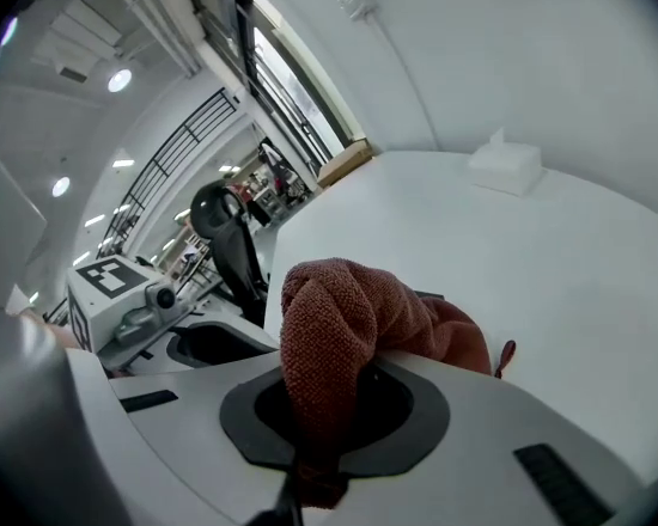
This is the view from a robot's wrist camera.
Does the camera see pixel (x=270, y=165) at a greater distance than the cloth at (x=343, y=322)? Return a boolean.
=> true
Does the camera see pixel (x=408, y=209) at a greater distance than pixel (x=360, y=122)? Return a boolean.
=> false
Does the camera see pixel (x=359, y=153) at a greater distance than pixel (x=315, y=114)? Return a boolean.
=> false
